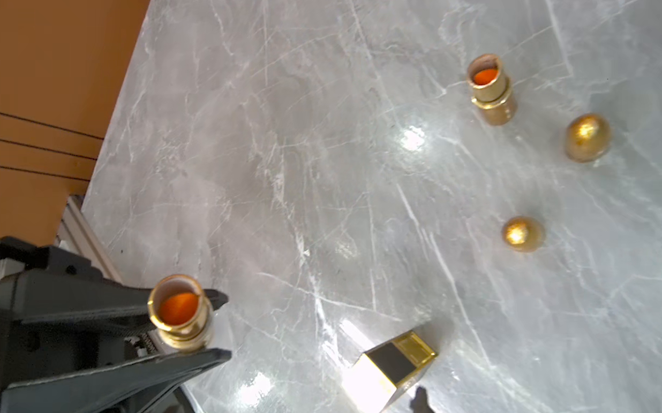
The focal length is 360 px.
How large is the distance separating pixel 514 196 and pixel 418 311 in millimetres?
91

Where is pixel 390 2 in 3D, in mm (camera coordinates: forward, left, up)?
(286, -44, 145)

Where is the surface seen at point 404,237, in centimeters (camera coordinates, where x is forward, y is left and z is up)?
(26.1, -5.1, -2.1)

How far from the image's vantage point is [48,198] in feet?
1.73

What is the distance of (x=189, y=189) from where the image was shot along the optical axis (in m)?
0.39

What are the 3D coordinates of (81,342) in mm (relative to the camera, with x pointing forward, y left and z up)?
(153, 115, -58)

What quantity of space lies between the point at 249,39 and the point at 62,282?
29.4 cm

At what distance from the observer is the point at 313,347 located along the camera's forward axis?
290 millimetres

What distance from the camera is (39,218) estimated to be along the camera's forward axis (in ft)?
1.74

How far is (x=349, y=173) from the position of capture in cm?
28.9

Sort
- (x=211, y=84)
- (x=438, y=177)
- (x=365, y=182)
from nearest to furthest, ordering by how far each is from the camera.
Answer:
(x=438, y=177) → (x=365, y=182) → (x=211, y=84)

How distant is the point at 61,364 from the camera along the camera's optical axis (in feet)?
0.47

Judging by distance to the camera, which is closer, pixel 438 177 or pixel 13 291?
pixel 13 291

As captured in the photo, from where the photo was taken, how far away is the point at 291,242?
312 mm

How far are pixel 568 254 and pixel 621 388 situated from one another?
0.215 ft

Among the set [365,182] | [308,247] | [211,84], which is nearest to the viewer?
[365,182]

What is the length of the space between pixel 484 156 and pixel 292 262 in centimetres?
16.6

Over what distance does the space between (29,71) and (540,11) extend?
0.56 meters

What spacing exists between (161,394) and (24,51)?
0.49 m

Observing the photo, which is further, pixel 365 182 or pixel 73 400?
pixel 365 182

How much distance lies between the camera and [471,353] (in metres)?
0.23

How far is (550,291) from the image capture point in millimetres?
214

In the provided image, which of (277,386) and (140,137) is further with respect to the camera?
(140,137)
